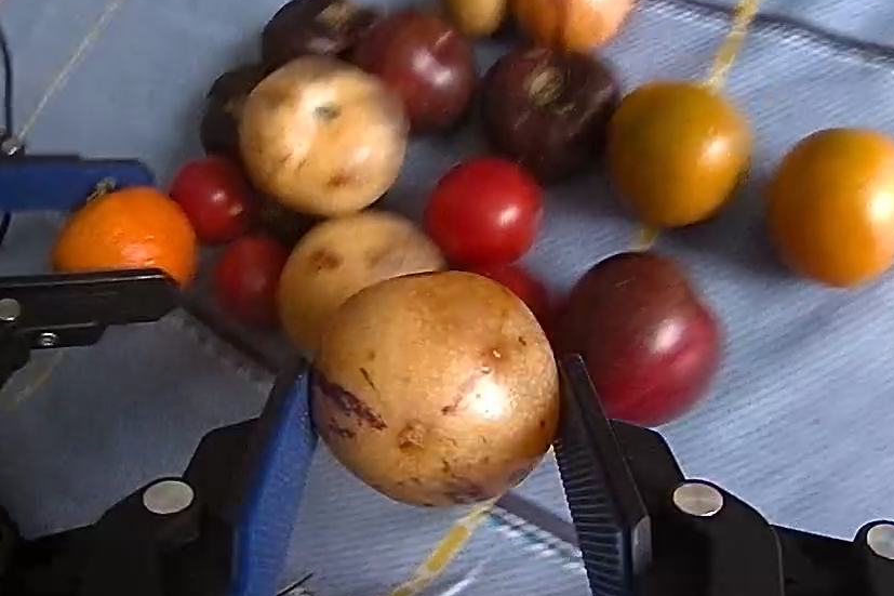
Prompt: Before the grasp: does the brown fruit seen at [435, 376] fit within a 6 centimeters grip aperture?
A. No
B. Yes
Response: B. Yes

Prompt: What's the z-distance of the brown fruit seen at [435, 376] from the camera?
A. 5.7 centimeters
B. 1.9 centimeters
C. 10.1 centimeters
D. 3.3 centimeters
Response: C. 10.1 centimeters

